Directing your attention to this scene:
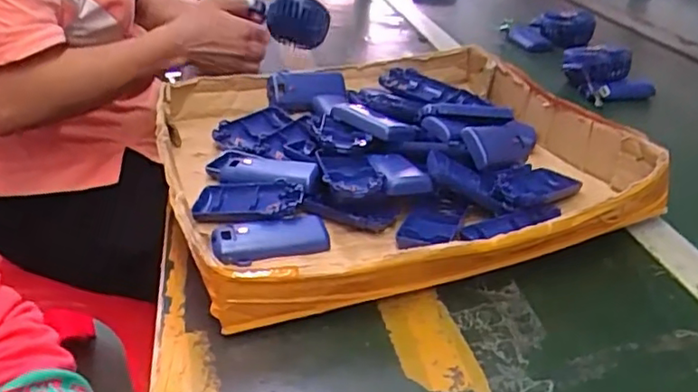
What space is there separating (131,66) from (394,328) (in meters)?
0.495

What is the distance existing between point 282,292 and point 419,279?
0.337 ft

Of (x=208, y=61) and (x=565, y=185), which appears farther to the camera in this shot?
(x=208, y=61)

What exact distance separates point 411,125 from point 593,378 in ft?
0.930

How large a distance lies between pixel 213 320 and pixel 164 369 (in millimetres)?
48

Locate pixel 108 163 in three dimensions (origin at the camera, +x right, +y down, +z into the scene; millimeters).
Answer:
(-300, -41, 768)

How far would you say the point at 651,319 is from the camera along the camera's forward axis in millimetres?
438

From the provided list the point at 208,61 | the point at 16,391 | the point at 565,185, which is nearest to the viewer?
the point at 16,391

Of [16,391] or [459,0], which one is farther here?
[459,0]

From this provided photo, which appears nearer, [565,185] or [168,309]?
[168,309]

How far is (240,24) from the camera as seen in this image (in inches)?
29.83

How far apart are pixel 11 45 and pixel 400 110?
389 mm

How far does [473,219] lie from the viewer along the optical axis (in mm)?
517

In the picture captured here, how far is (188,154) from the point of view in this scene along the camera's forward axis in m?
0.622

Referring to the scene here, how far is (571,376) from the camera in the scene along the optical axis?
39.6 centimetres

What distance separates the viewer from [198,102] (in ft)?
2.181

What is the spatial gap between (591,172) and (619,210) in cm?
11.1

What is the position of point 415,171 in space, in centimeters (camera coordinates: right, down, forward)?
(5.6, -2.1, 51.4)

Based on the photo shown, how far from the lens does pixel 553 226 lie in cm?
45.3

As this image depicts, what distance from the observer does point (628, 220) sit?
1.650ft

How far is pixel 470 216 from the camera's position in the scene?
51.8 cm

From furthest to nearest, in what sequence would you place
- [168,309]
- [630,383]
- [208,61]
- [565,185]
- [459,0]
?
[459,0]
[208,61]
[565,185]
[168,309]
[630,383]

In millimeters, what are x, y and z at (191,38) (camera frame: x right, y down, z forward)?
(-188, -188, 734)
